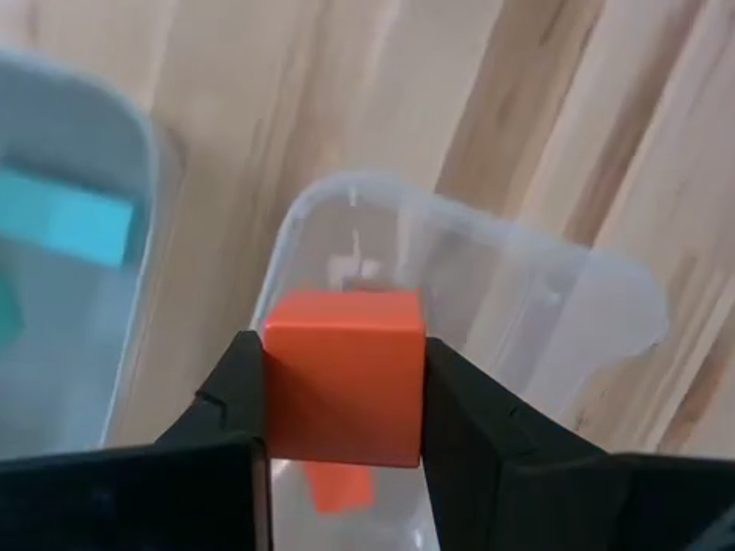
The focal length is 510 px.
Checking: how far is the red cube located at (342, 378) from my camera right now? Reply in plain English. -> I'd estimate 9.5 cm.
What's the spatial distance between the red cube located at (342, 378) and the spot at pixel (447, 124)? Reply in plain English. -> 17.6 cm
If I'm looking through this camera, how far away is the spot at pixel (184, 486)? Reply in plain English. -> That's 4.3 cm.
The spot at pixel (395, 376) vs the spot at pixel (503, 366), which is nearer the lens? Reply in plain English. -> The spot at pixel (395, 376) is the nearer one.
